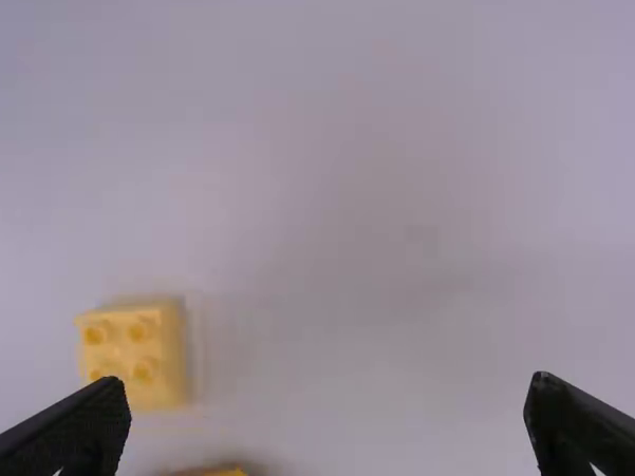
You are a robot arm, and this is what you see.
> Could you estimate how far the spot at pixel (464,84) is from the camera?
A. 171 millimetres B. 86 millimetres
A
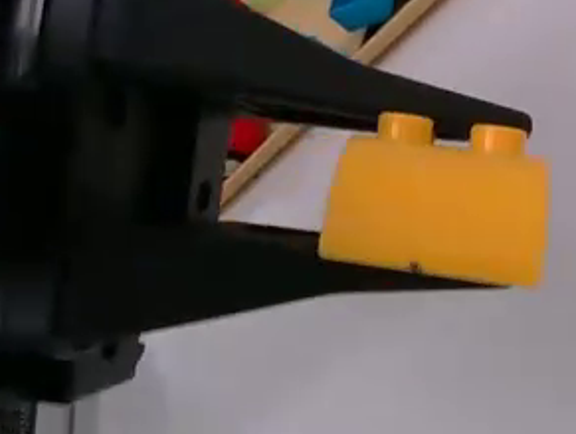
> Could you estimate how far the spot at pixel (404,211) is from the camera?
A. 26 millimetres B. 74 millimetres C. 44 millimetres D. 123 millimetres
D
